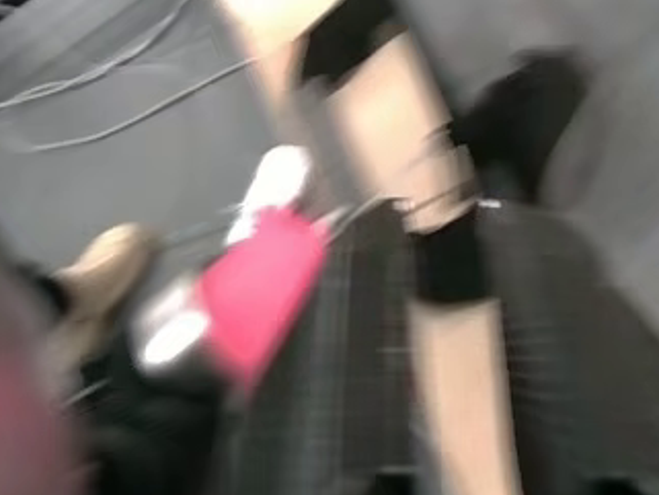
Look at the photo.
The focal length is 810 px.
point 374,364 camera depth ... 0.07 meters
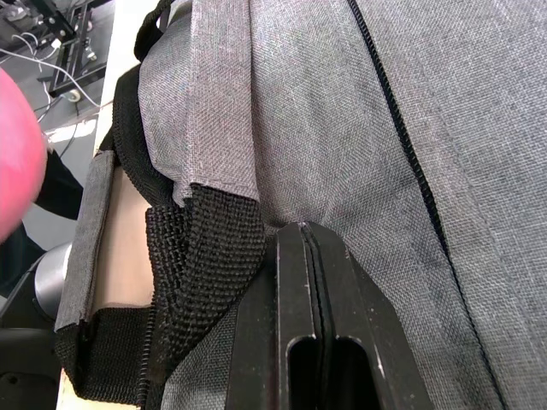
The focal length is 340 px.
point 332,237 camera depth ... 0.08 meters
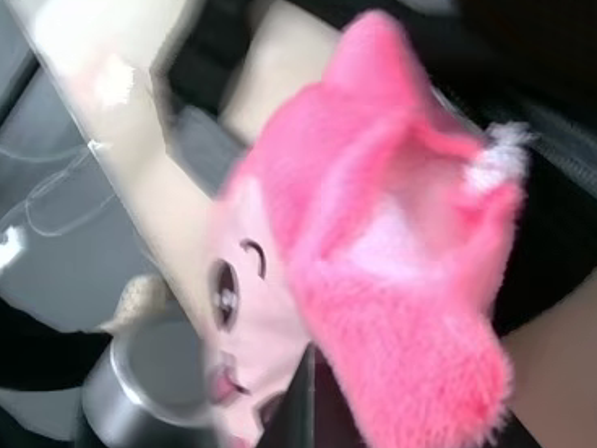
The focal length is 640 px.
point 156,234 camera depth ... 0.20 meters
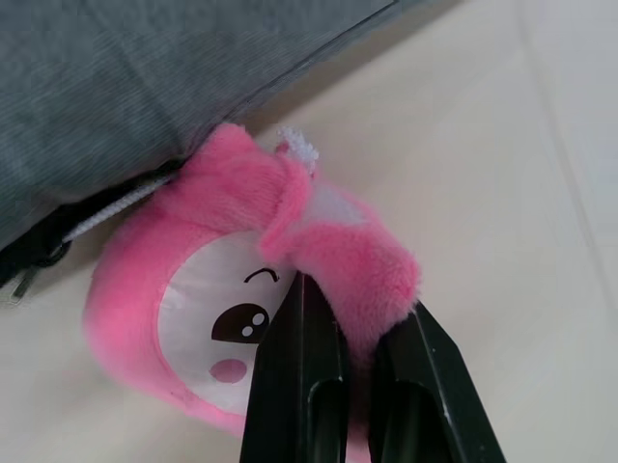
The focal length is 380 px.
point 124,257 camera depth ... 0.09 meters
